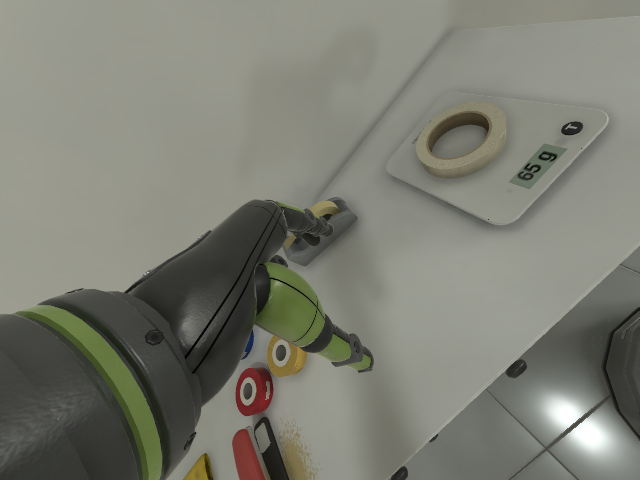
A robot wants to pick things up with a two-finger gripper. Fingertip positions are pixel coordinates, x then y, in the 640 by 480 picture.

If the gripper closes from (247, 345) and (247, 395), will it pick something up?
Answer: No

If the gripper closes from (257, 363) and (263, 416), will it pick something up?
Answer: Yes

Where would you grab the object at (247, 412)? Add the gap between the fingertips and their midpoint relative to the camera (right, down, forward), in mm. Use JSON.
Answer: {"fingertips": [[257, 362], [257, 419]], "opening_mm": 90, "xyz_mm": [-118, 281, 430]}

